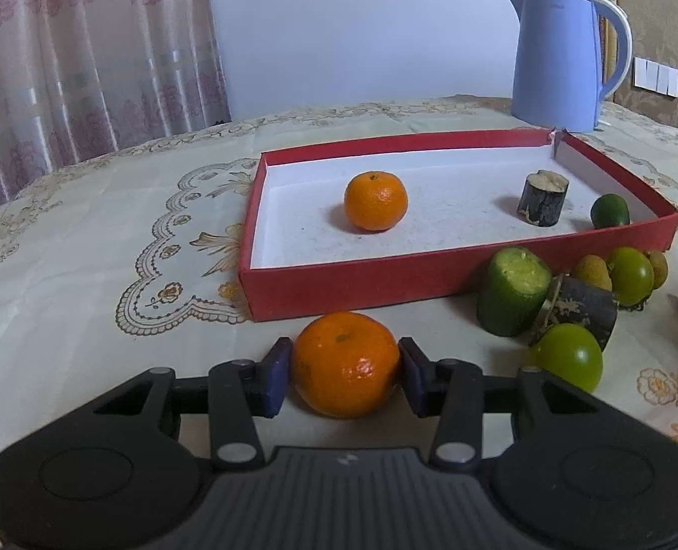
Let me know the depth of the point at [595, 372]. No need to be exact.
=> In camera coordinates, the point at [595, 372] has a depth of 12 cm.
camera to the point at [69, 263] distance pls
No need to be exact.
=> The point at [69, 263] is at a depth of 26 cm.
Compare the point at [370, 52] with the point at [192, 233]: which one is closer to the camera?
=> Out of the point at [370, 52] and the point at [192, 233], closest to the camera is the point at [192, 233].
How far from the camera would you say the point at [465, 191] is? No need to be exact.
=> In camera coordinates, the point at [465, 191] has a depth of 30 cm.
the camera and the point at [305, 77] more than 50 cm apart?
=> Yes.
Tell me if the point at [587, 407] is beyond 2.8 cm from the camera.
=> Yes.
Give me the direct distance from the point at [192, 233] to the point at [587, 407]. No need to be exact.
=> The direct distance between the point at [192, 233] and the point at [587, 407] works out to 29 cm.
